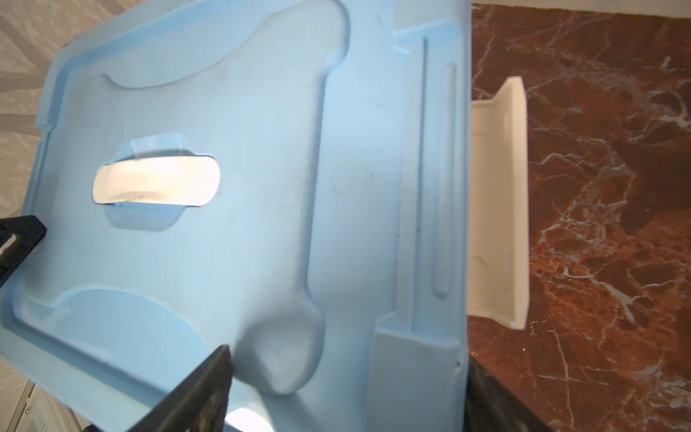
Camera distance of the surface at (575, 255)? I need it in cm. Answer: ~20.2 centimeters.
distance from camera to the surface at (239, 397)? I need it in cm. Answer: ~9.1 centimeters.
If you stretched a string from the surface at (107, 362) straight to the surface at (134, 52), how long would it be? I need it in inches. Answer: ~7.1 inches.
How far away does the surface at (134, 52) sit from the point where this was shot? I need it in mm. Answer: ~166 millimeters.
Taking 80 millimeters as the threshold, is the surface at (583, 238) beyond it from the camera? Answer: Yes.
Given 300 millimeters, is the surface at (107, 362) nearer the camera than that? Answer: Yes.
